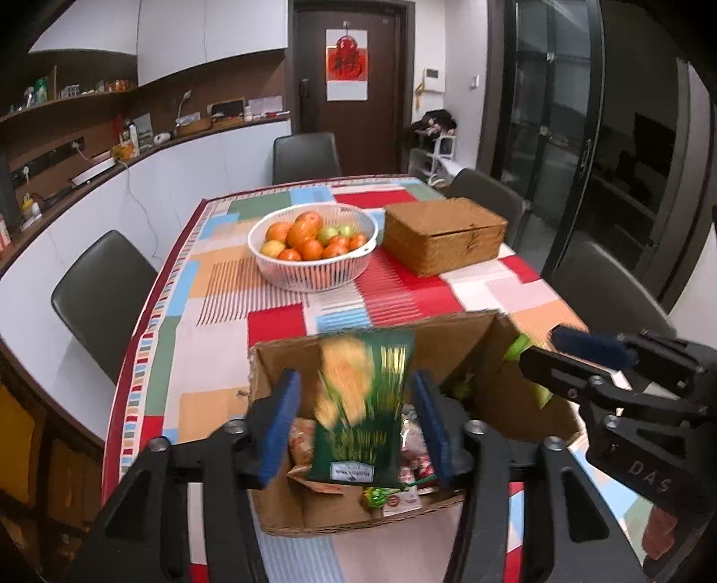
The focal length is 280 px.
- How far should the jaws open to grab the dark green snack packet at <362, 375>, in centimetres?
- Around 3.7 cm across.
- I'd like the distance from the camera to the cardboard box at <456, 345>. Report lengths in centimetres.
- The camera is 25.9 cm from the cardboard box at <456, 345>.
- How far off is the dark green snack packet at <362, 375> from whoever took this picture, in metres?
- It's 0.117 m away.
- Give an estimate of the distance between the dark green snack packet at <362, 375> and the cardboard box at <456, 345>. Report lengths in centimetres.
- 17.2 cm or so.
